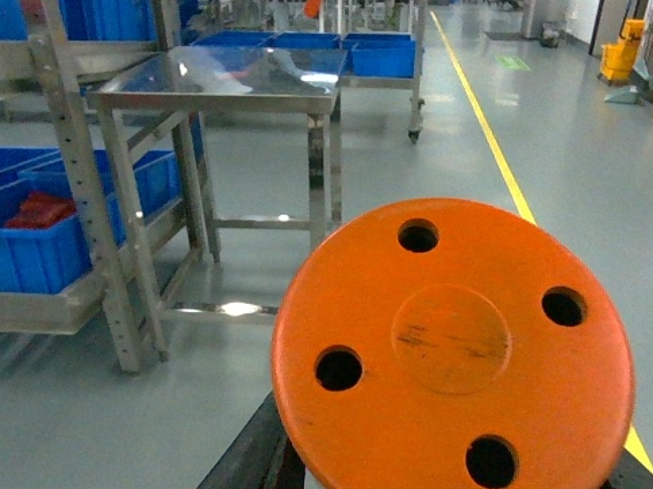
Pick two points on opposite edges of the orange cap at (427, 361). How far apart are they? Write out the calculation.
Actual span: about 4.5 cm
Edges: (283, 304), (624, 440)
Span in pixels = sqrt((624 - 283)^2 + (440 - 304)^2) = 367 px
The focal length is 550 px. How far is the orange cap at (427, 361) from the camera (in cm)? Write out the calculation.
Depth = focal length * actual span / span in pixels = 550 * 4.5 / 367 = 6.7 cm
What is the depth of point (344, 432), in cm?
6.5
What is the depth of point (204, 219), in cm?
196.8
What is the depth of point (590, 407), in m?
0.065
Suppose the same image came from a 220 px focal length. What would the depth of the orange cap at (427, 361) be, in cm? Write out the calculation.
Depth = focal length * actual span / span in pixels = 220 * 4.5 / 367 = 2.7 cm
